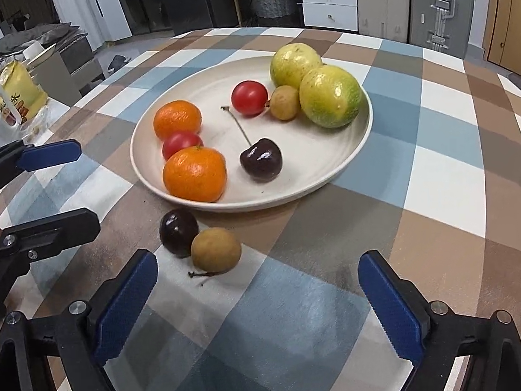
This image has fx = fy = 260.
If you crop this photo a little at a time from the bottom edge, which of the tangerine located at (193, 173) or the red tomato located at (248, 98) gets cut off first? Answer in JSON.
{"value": "the tangerine"}
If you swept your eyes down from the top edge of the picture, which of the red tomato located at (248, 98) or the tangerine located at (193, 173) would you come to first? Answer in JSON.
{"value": "the red tomato"}
